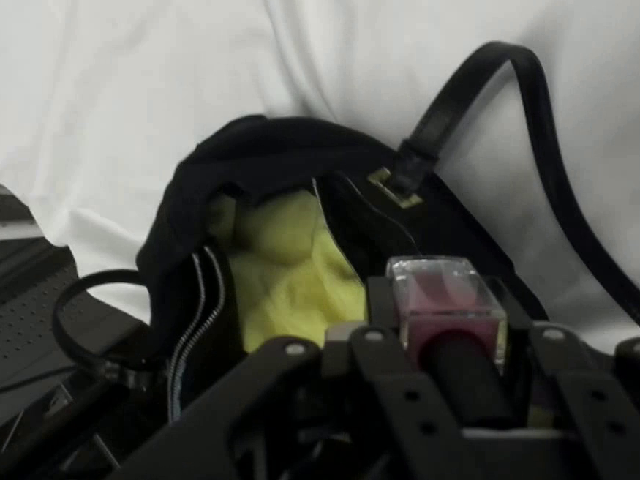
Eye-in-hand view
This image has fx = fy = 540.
The camera is separated from the pink nail polish bottle at 451,299 by 0.14 m.
Of the black bag at 298,143 and point 200,456, the camera is farther from the black bag at 298,143.
Point 491,474 sits 0.09 m from the camera.
From the viewpoint of this photo, point 334,269 is 0.35 m away.
From the lens, point 401,107 is about 0.35 m away.
